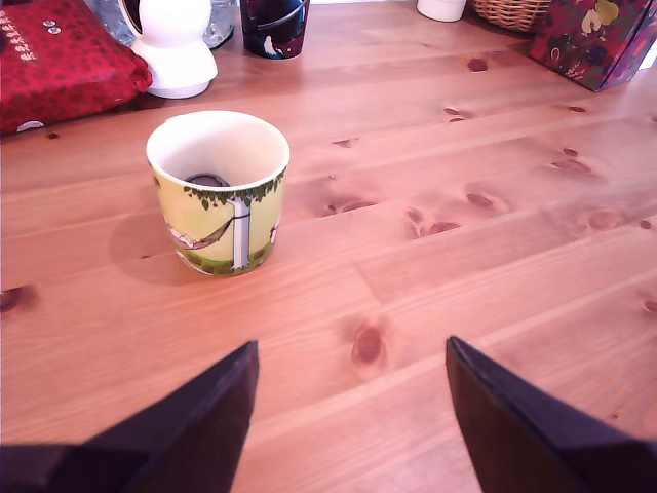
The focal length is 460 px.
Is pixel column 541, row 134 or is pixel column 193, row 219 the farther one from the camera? Pixel column 541, row 134.
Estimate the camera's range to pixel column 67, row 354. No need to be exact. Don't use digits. Twenty-six centimetres.
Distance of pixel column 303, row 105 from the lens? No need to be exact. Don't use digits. Forty-nine centimetres.
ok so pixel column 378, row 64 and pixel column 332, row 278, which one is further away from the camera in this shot Pixel column 378, row 64.
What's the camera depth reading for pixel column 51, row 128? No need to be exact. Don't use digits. Forty centimetres.
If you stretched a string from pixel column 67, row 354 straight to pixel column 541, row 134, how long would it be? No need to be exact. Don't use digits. Forty-nine centimetres.
